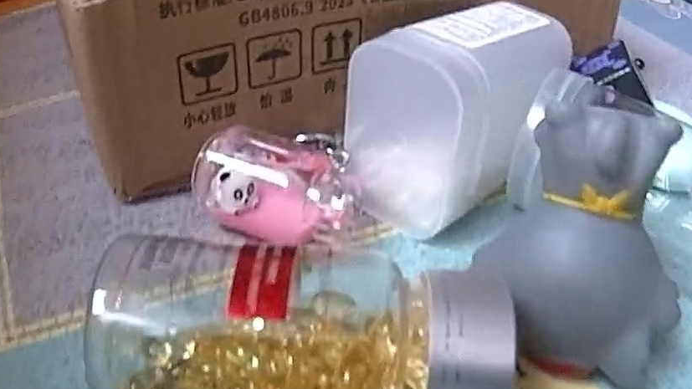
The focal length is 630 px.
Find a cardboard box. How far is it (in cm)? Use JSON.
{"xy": [206, 50], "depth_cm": 18.8}
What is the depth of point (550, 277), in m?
0.151
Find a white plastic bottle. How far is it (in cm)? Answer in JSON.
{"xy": [443, 91], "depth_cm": 16.7}
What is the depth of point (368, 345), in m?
0.129
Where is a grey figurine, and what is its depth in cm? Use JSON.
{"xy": [577, 261], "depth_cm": 14.7}
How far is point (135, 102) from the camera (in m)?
0.189
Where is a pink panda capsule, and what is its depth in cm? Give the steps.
Location: (275, 190)
Endpoints: (193, 174), (355, 201)
Size in pixels = √((355 - 193)² + (201 - 174)²) = 164 px
Physical size ≈ 5.2 cm
Distance = focal length × physical size / size in pixels = 630 × 5.2 / 164 = 20.0 cm
